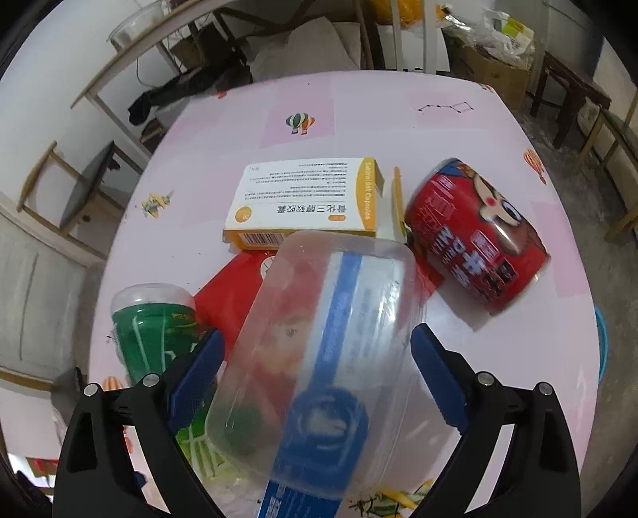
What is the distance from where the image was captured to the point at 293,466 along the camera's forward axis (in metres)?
0.106

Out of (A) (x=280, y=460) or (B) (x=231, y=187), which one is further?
(B) (x=231, y=187)

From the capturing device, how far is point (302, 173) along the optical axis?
7.43 inches

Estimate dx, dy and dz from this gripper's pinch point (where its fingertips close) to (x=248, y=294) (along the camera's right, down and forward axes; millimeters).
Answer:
(-56, -11, 65)

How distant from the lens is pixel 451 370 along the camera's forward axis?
0.072m

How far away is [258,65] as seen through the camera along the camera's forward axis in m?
0.702

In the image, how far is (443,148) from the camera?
213 mm

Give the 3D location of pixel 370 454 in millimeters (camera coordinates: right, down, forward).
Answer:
(31, 108, 106)

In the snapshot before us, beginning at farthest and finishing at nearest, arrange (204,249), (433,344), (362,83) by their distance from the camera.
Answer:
(362,83) > (204,249) > (433,344)

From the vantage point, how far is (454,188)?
12.3 cm

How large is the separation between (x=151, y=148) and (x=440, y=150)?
166.5 cm

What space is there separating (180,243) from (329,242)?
185mm

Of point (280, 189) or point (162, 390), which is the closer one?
point (162, 390)

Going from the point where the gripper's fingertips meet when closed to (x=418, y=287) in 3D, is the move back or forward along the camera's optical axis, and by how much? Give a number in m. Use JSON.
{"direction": "forward", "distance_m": 0.024}

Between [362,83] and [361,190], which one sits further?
[362,83]

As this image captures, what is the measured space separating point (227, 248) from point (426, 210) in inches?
6.95

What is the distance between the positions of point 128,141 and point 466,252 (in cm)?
114.1

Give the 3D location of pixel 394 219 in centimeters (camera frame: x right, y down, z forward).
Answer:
(6.5, -3.6, 19.2)

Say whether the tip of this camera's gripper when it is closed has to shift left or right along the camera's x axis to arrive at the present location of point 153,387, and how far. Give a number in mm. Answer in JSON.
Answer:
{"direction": "left", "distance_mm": 58}

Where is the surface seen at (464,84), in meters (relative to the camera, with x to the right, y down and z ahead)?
(0.235, -0.282, 0.255)

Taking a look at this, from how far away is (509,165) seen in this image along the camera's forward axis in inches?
7.36

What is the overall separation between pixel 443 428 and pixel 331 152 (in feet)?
0.886

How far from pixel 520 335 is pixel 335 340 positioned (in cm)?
14.6

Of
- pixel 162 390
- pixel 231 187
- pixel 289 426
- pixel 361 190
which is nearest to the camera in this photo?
pixel 162 390

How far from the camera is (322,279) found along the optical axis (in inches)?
5.74

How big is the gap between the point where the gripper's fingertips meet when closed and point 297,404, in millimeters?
45

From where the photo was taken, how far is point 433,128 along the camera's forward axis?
0.746 ft
